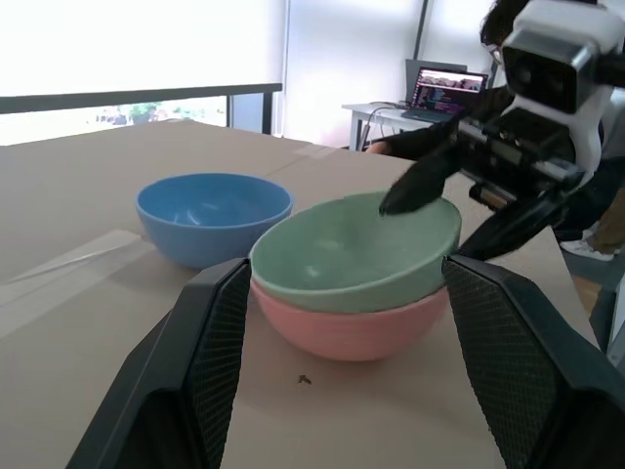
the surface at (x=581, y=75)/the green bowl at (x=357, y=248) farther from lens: green bowl at (x=357, y=248)
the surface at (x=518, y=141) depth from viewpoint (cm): 20.8
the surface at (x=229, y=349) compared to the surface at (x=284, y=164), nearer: surface at (x=229, y=349)
